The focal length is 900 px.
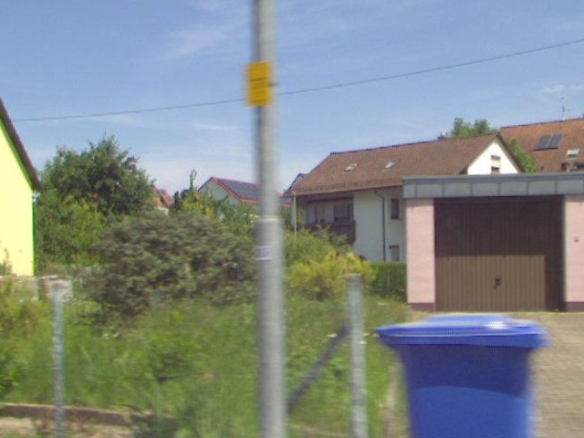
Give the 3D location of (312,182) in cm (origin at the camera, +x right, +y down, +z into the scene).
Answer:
(145, -234, 6309)

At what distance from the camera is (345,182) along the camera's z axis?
60.5 m

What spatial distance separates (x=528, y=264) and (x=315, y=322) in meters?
7.66

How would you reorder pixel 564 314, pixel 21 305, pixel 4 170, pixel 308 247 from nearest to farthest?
pixel 21 305, pixel 564 314, pixel 308 247, pixel 4 170

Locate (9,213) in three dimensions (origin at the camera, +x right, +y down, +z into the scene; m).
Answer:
(-8.66, -0.16, 27.53)

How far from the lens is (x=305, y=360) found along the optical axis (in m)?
7.19

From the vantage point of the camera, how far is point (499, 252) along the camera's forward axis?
1741 centimetres

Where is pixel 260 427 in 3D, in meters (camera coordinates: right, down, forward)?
(-0.18, 1.17, 5.16)

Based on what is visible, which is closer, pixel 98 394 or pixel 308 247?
pixel 98 394

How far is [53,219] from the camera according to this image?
1881 inches

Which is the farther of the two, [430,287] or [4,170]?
[4,170]

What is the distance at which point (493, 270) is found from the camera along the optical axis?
17.4 m

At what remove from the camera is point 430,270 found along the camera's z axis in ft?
57.0

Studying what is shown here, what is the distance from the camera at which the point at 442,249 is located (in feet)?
57.7

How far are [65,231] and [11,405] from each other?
41196 millimetres

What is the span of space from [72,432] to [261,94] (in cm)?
321

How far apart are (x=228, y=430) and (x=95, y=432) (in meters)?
1.38

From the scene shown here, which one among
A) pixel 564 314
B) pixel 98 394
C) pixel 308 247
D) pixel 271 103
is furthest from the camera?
pixel 308 247

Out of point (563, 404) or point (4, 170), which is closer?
point (563, 404)

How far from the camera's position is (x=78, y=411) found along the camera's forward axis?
647 centimetres

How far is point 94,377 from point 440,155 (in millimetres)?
51691

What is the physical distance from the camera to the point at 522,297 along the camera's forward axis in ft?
56.9

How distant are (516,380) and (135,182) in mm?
64681
